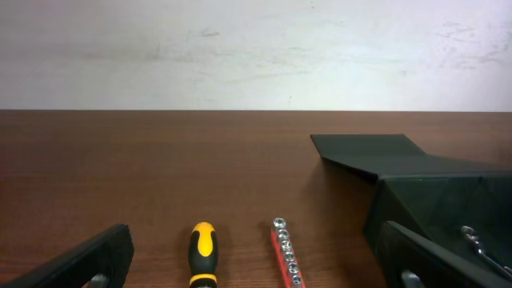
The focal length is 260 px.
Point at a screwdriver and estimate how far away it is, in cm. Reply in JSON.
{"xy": [203, 250], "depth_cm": 25.0}
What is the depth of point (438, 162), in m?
0.36
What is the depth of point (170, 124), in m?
0.54
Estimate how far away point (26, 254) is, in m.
0.27
